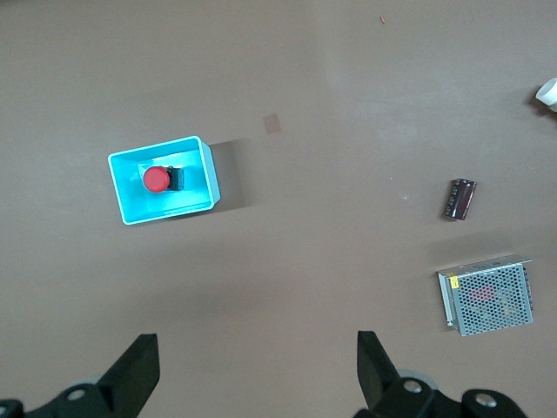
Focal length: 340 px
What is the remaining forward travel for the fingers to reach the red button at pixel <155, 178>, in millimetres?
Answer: ~333 mm
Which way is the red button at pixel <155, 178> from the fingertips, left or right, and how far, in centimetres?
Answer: 17.3 cm left
